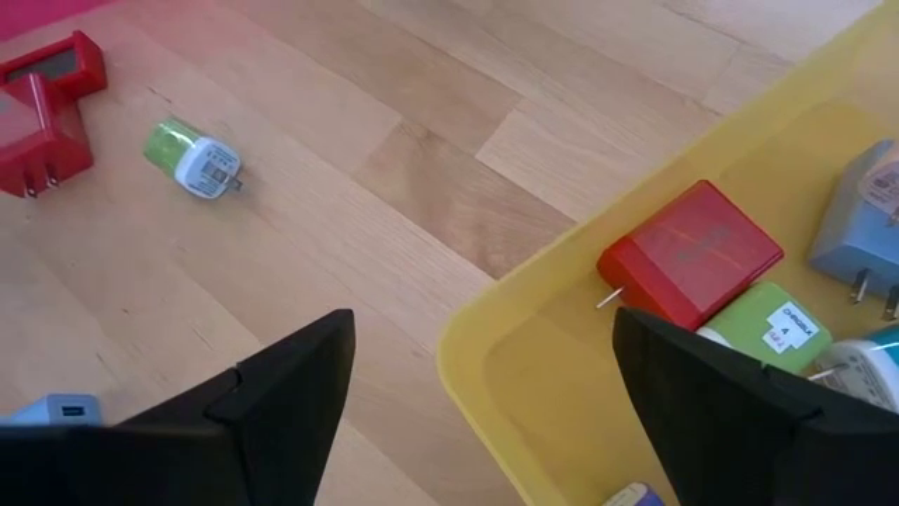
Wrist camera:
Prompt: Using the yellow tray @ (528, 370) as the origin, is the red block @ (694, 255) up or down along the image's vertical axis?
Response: up

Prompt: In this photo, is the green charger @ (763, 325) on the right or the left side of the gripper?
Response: right

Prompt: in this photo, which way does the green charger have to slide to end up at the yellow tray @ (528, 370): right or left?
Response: left

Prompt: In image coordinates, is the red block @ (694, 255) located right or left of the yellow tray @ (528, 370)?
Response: right

